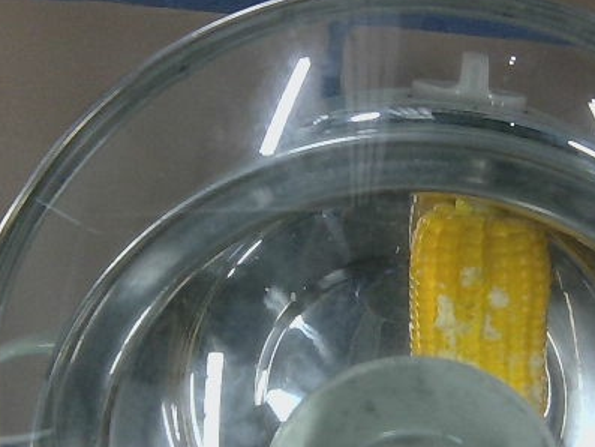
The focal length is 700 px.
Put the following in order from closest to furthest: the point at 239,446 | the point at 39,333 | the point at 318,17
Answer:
the point at 318,17 → the point at 39,333 → the point at 239,446

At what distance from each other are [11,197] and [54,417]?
17.6 cm

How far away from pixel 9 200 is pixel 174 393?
15.8 cm

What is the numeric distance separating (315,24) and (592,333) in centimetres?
16.4

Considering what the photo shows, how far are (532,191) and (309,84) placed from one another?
89mm

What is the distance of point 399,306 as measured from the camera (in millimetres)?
288

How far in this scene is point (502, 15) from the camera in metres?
0.186

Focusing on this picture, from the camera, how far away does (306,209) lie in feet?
0.688

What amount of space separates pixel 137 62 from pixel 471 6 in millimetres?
192

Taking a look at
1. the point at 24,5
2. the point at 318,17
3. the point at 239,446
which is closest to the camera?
the point at 318,17

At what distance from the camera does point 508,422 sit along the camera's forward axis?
0.482 feet

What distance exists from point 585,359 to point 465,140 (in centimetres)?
12.3

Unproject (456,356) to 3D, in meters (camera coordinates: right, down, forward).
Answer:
(0.055, 0.046, 0.235)

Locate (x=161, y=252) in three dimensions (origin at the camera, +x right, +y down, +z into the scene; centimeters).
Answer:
(-4.0, 0.9, 21.1)

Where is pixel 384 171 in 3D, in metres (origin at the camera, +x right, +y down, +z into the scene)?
(0.025, -0.015, 0.203)

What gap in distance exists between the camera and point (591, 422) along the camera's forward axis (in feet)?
0.883

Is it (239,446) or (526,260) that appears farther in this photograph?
(239,446)

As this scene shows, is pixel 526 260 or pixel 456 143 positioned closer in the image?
pixel 456 143

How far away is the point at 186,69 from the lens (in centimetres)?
19.3

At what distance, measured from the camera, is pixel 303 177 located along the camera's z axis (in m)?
0.208

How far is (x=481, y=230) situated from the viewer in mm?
228

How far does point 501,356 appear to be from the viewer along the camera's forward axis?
23.0cm

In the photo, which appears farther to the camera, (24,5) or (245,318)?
(24,5)
